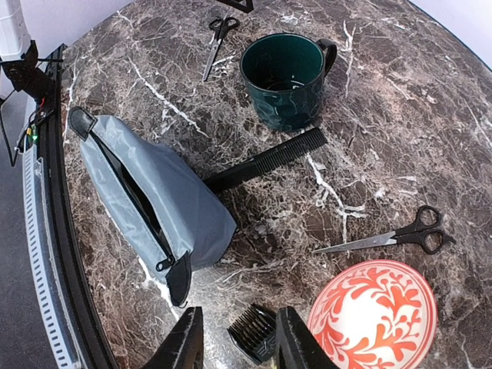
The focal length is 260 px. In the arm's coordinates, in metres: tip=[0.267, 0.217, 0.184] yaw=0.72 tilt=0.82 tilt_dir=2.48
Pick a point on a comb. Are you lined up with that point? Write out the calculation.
Comb: pixel (265, 161)
Spot straight below the gripper: (274, 294)
Error right in the picture ~ -0.005 m
Error up in the picture ~ 0.146 m
Picture right, in the arm's axes = (cos(yaw), sin(yaw)) = (cos(0.72), sin(0.72)) = (0.752, 0.659)
Picture up, in the arm's axes = (-sin(yaw), cos(yaw)) = (-0.659, 0.752)
Move = error right * picture right + error up * picture up = -0.005 * (0.752, 0.659) + 0.146 * (-0.659, 0.752) = (-0.100, 0.106) m
Goal = tip + move = (0.267, 0.217) + (-0.100, 0.106) = (0.167, 0.323) m
Length of the move = sqrt((-0.100)**2 + 0.106**2) = 0.146 m
Lined up (within 0.02 m)? 0.146 >= 0.02, so no
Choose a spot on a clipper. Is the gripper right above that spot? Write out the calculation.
Clipper: pixel (253, 333)
Spot straight below the gripper: (274, 294)
Error right in the picture ~ -0.021 m
Error up in the picture ~ -0.041 m
Picture right, in the arm's axes = (cos(yaw), sin(yaw)) = (cos(0.72), sin(0.72)) = (0.752, 0.659)
Picture up, in the arm's axes = (-sin(yaw), cos(yaw)) = (-0.659, 0.752)
Move = error right * picture right + error up * picture up = -0.021 * (0.752, 0.659) + (-0.041) * (-0.659, 0.752) = (0.011, -0.045) m
Goal = tip + move = (0.267, 0.217) + (0.011, -0.045) = (0.278, 0.172) m
Length of the move = sqrt(0.011**2 + (-0.045)**2) = 0.046 m
Lined up (within 0.02 m)? 0.046 >= 0.02, so no
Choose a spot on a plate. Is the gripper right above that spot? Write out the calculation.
Plate: pixel (373, 315)
Spot straight below the gripper: (274, 294)
Error right in the picture ~ 0.099 m
Error up in the picture ~ -0.028 m
Picture right, in the arm's axes = (cos(yaw), sin(yaw)) = (cos(0.72), sin(0.72)) = (0.752, 0.659)
Picture up, in the arm's axes = (-sin(yaw), cos(yaw)) = (-0.659, 0.752)
Move = error right * picture right + error up * picture up = 0.099 * (0.752, 0.659) + (-0.028) * (-0.659, 0.752) = (0.093, 0.044) m
Goal = tip + move = (0.267, 0.217) + (0.093, 0.044) = (0.360, 0.261) m
Length of the move = sqrt(0.093**2 + 0.044**2) = 0.103 m
Lined up (within 0.02 m)? 0.103 >= 0.02, so no
